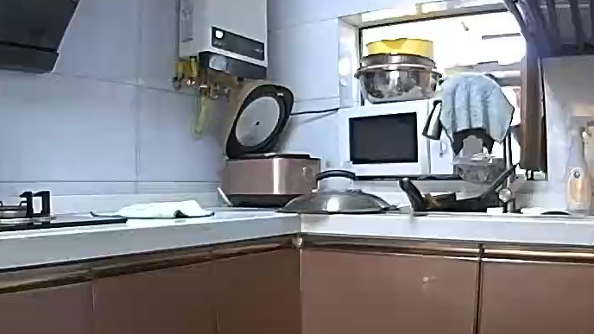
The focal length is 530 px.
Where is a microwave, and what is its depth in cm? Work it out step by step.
Pixel: (384, 140)
Edges: (393, 102), (397, 177)
Size in the image = √((397 - 393)² + (177 - 102)²) = 75 px
Physical size ≈ 25.0 cm
Depth = focal length × physical size / size in the image = 530 × 25.0 / 75 = 176.7 cm
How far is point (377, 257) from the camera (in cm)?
118.3
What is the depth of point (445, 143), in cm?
156.6
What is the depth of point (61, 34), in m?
1.26
